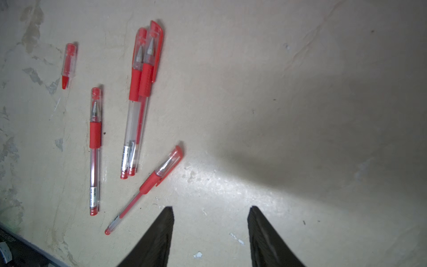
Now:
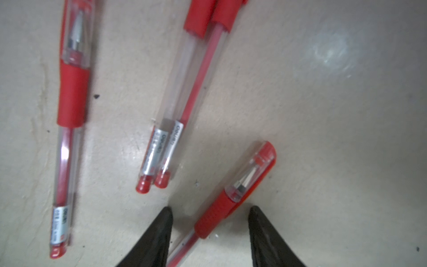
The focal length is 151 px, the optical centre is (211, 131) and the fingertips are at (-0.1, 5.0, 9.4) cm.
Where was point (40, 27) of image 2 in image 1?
[85, 108]
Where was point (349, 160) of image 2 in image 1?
[227, 154]
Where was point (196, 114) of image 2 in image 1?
[143, 136]
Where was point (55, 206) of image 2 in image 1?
[90, 187]
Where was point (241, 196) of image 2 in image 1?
[163, 174]
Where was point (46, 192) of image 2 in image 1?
[89, 181]
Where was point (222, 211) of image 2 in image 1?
[153, 181]
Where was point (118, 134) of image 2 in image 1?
[113, 150]
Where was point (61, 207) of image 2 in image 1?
[93, 187]
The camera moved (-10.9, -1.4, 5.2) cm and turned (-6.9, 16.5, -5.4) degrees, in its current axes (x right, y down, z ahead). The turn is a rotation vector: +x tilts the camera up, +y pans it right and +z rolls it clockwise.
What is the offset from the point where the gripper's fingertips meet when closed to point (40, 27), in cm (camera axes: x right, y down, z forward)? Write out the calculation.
In image 1: (85, 108)
Lens distortion: small
Corrected for the turn = (85, 108) rotated by (6.9, -16.5, 5.4) degrees = (-19, 56)
Disparity in x = -19 − 40 = -59 px
Pixels from centre = -19 − 211 = -230 px
Depth = (focal length × move right − pixels from centre × move ahead) ÷ disparity = (151 × (-10.9) − (-230) × 5.2) ÷ (-59) = (-1645.9 − (-1196)) ÷ (-59) = -449.9 ÷ (-59) = 7.6 cm
Right of the camera ≈ -8.7 cm
Down from the camera ≈ -5.0 cm
From the fingertips = (right, down, depth) − fingertips = (-8.7, -5.0, 7.6) − (-0.1, 5.0, 9.4) = (-8.6, -10.0, -1.8) cm
Would closing now pinch that exact spot? no
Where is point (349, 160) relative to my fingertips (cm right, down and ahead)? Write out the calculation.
In image 1: (227, 154)
Lens distortion: small
Corrected for the turn = (227, 154) rotated by (6.9, -16.5, 5.4) degrees = (182, 135)
Disparity in x = 182 − 349 = -167 px
Pixels from centre = 182 − 211 = -29 px
Depth = (focal length × move right − pixels from centre × move ahead) ÷ disparity = (151 × (-10.9) − (-29) × 5.2) ÷ (-167) = (-1645.9 − (-150.8)) ÷ (-167) = -1495.1 ÷ (-167) = 9.0 cm
Right of the camera ≈ 8.3 cm
Down from the camera ≈ 1.6 cm
From the fingertips = (right, down, depth) − fingertips = (8.3, 1.6, 9.0) − (-0.1, 5.0, 9.4) = (8.4, -3.4, -0.4) cm
Would closing now pinch that exact spot? no
